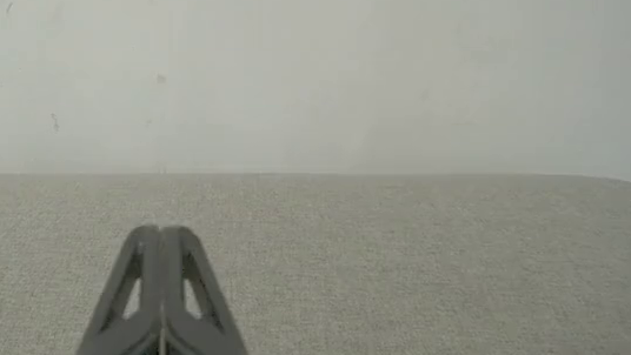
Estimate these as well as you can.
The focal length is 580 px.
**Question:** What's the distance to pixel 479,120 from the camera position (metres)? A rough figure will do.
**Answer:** 0.67 metres

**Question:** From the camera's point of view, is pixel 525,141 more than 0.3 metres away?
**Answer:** Yes

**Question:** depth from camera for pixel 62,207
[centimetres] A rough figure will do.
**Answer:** 40 centimetres

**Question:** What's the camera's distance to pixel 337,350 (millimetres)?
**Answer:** 277 millimetres

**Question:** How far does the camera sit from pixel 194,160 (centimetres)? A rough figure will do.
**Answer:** 65 centimetres

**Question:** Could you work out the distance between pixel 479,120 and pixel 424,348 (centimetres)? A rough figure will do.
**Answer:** 42 centimetres

